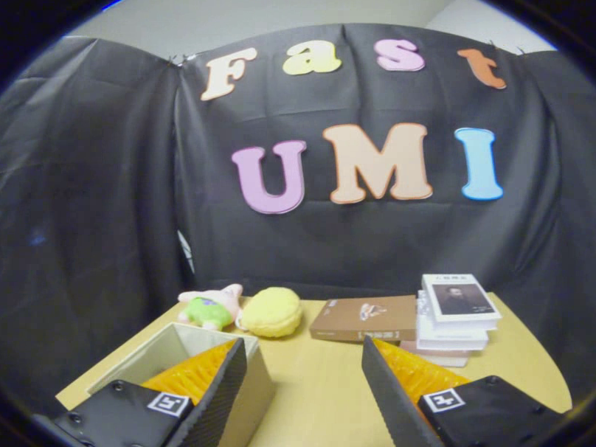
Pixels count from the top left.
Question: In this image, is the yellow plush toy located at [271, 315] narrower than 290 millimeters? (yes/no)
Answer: yes

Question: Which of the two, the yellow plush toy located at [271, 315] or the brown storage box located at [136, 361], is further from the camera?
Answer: The yellow plush toy.

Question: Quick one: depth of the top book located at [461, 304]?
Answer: Roughly 485 millimeters from the viewpoint.

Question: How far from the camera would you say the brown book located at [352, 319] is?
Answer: The camera is 584 millimeters from the brown book located at [352, 319].

